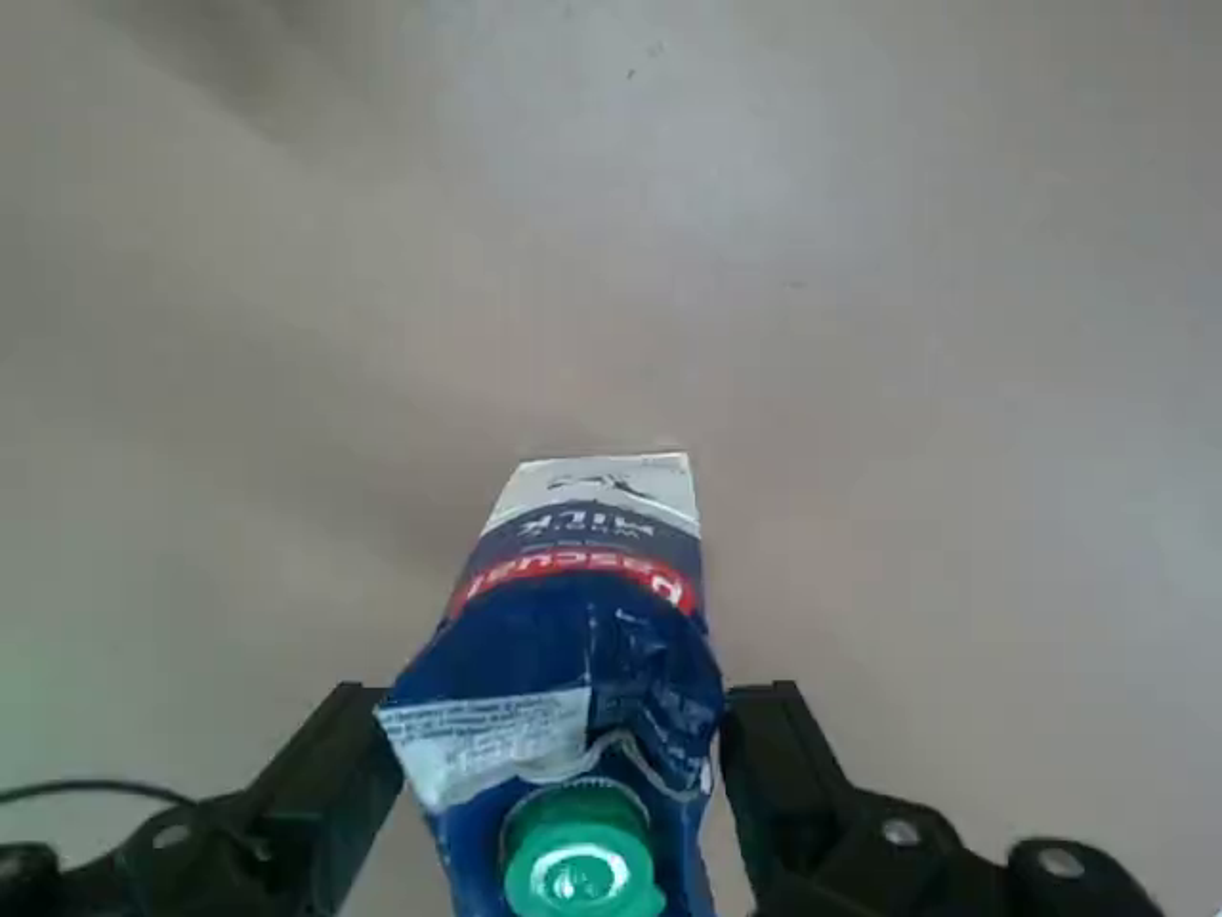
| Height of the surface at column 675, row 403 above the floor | 0.00 m |
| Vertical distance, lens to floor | 0.32 m |
